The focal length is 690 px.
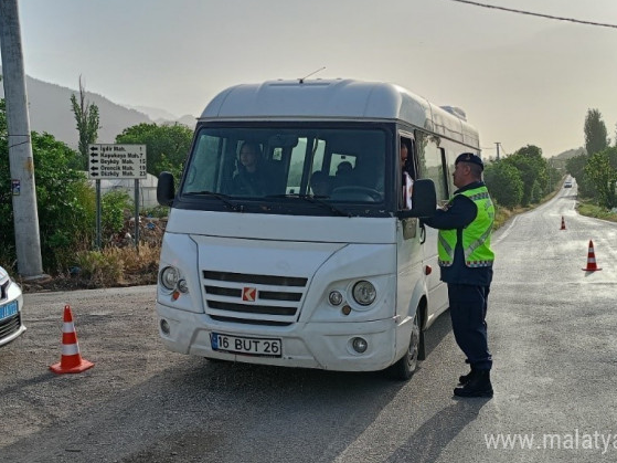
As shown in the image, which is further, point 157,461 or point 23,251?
point 23,251

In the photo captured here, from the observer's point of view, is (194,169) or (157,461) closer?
(157,461)

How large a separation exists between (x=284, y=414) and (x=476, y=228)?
2.13 meters

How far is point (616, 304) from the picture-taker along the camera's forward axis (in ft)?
32.9

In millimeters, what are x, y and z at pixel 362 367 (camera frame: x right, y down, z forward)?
(403, 1014, 5193)

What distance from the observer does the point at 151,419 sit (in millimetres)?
5034

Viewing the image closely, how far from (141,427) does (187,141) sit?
177 feet

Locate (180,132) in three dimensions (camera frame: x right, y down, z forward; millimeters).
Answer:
(-11048, -8572, 59593)

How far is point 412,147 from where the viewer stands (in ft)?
20.1

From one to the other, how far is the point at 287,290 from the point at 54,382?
2.37 meters

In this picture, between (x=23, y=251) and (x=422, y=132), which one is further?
(x=23, y=251)

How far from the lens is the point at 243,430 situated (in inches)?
190

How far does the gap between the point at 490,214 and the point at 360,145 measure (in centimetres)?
121

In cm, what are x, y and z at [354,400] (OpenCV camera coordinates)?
(37, 134, 552)

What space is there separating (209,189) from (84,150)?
31.2 meters

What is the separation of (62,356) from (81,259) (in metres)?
6.73

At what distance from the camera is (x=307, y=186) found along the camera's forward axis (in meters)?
5.58

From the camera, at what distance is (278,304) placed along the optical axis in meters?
5.12

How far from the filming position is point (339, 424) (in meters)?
4.96

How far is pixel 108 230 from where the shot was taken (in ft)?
50.4

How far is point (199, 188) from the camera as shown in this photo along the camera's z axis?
5825 millimetres

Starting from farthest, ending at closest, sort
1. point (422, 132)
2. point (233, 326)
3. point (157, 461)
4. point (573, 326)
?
point (573, 326), point (422, 132), point (233, 326), point (157, 461)

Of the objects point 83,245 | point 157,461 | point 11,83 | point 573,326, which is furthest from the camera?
point 83,245
